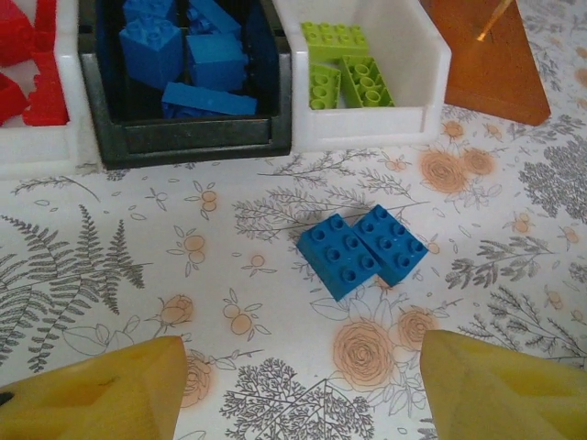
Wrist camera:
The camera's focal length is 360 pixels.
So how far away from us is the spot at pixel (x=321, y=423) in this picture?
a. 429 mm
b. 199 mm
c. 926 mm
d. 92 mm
b
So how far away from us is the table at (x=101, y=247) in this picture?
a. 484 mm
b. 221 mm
b
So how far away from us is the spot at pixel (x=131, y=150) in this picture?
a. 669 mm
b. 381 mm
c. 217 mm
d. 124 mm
c
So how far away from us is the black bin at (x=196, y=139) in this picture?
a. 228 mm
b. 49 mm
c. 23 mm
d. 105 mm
a
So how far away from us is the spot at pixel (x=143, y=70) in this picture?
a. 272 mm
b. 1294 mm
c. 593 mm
a
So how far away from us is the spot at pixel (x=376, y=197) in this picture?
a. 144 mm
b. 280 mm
b
